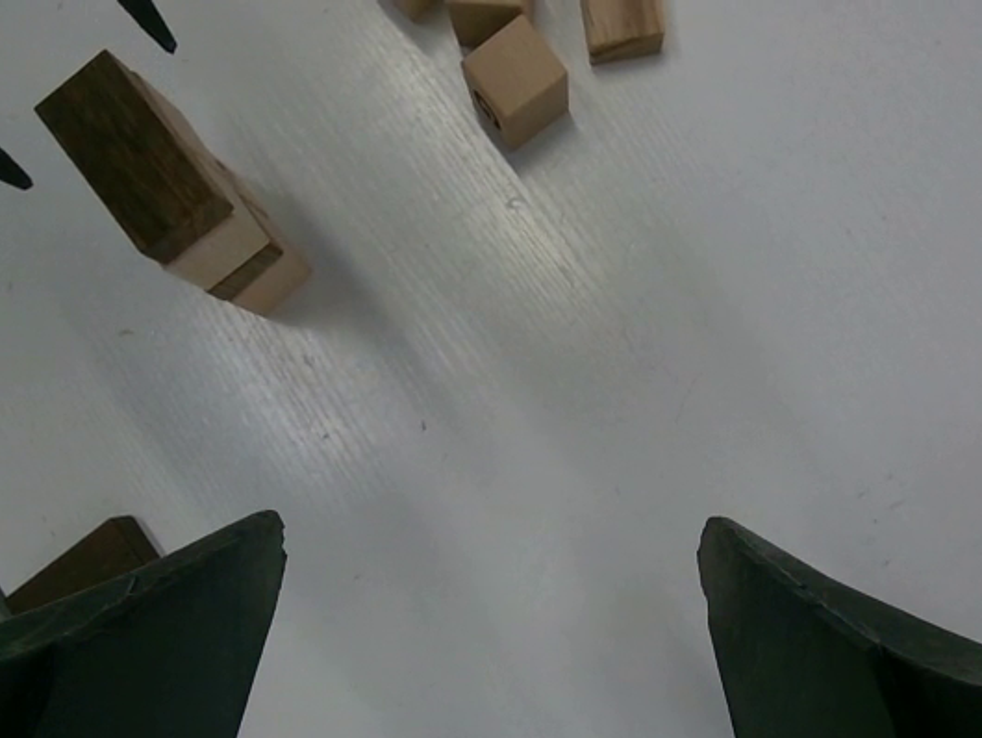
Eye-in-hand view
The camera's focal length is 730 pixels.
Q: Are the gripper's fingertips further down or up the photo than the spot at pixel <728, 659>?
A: up
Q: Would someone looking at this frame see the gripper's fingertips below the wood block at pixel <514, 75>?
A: yes
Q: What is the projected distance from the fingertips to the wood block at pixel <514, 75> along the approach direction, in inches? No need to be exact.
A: about 8 inches
